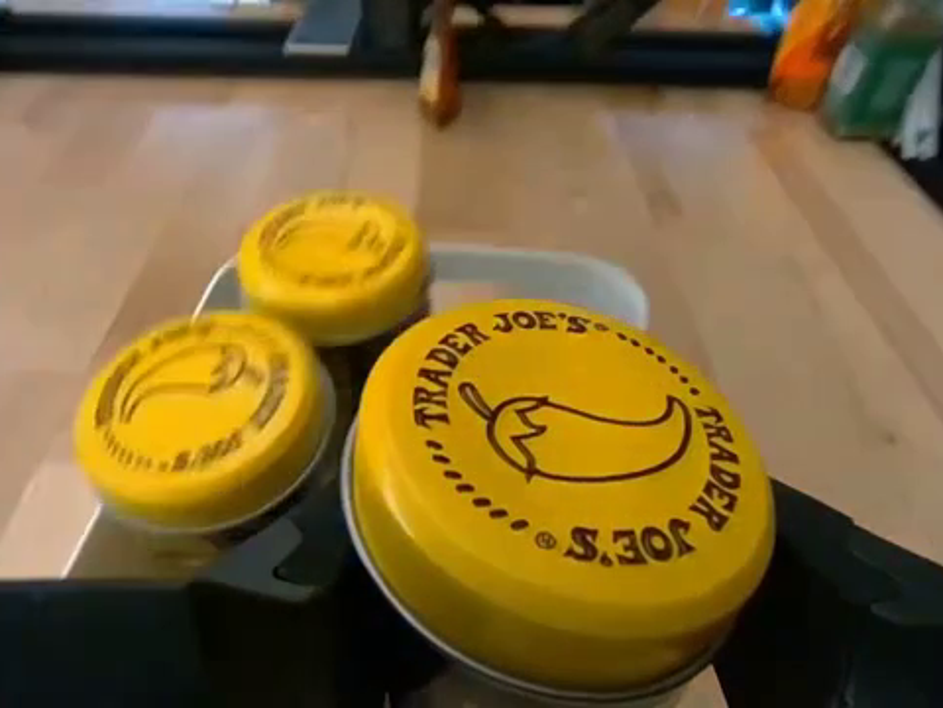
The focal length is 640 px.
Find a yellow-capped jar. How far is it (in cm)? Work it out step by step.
Position in the image: (560, 490)
Edges: (371, 375), (733, 617)
Apparent span = √((733 - 371)² + (617 - 375)²) = 435 px
Actual span ≈ 4.5 cm
Depth = focal length · actual span / apparent span = 640 · 4.5 / 435 = 6.6 cm
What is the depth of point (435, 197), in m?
0.39
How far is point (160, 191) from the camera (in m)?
0.38
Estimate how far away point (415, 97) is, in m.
0.48
